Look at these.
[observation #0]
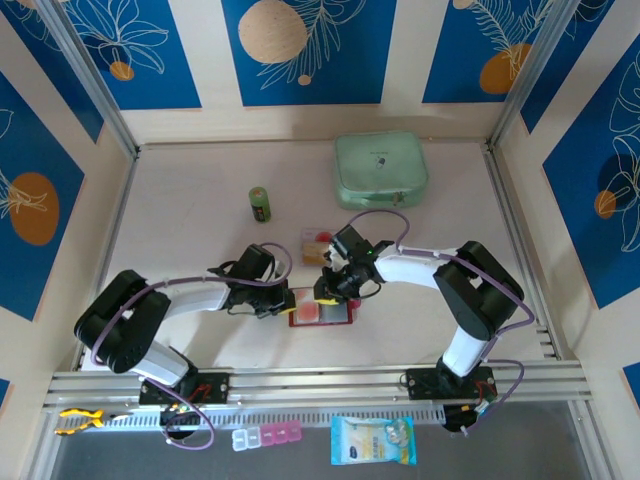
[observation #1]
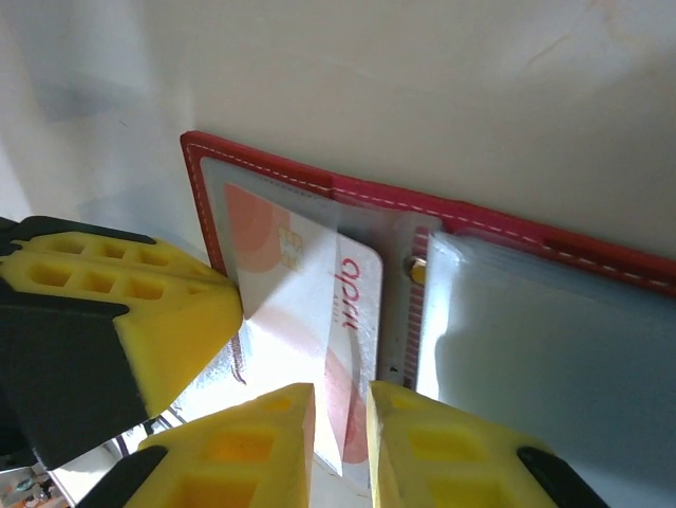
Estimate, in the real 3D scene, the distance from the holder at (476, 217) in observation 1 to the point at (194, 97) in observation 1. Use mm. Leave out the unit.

84

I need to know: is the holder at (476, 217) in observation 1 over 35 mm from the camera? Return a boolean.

true

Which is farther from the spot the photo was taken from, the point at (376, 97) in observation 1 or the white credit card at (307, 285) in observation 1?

white credit card at (307, 285) in observation 1

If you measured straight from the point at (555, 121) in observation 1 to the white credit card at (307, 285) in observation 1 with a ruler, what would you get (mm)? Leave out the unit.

68

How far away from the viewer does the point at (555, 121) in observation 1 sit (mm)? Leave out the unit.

60

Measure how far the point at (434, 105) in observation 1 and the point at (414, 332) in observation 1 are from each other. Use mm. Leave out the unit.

48

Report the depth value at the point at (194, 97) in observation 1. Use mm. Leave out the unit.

113

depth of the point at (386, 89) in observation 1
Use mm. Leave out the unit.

75

